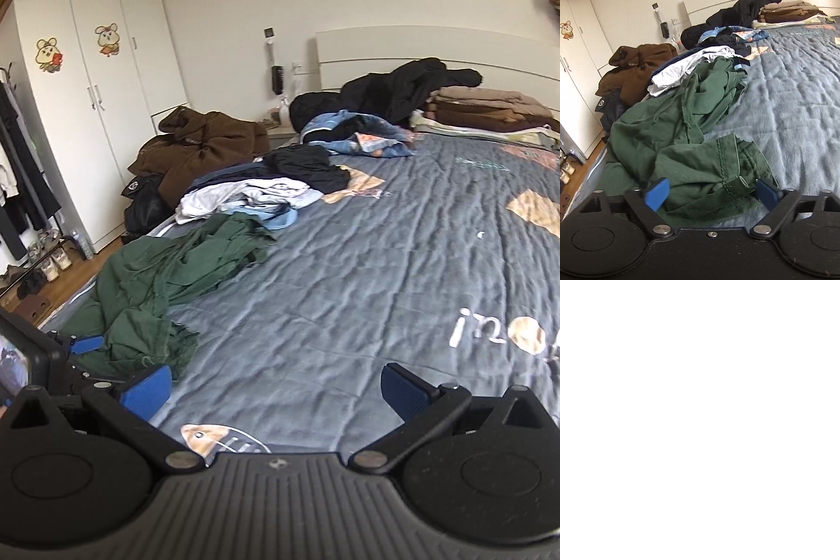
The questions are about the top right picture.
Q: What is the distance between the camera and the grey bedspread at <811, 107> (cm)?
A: Approx. 24.5 cm.
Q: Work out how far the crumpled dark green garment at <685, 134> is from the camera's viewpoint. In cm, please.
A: Approx. 25.1 cm.
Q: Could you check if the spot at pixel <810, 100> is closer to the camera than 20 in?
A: Yes.
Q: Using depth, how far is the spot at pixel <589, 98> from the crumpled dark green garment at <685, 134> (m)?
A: Approx. 1.796 m.
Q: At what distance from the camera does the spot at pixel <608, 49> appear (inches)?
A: Approx. 69.5 in.
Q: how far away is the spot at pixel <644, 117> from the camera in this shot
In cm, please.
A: Approx. 35.3 cm.
